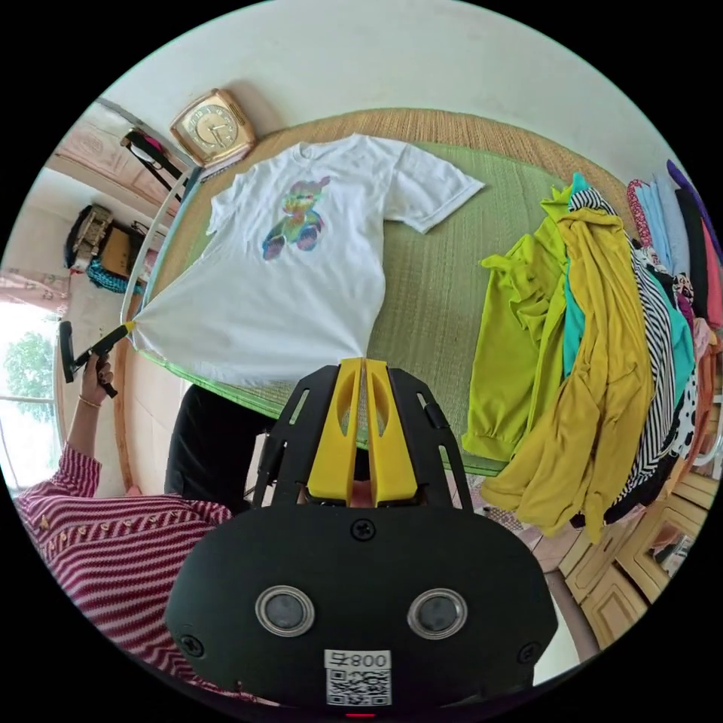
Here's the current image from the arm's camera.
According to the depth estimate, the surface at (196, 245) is 55.6cm from the camera.
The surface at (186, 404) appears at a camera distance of 46.2cm.
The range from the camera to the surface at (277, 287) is 43.5cm.
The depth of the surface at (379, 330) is 38.1cm.
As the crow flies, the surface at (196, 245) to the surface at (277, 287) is 51.4cm.
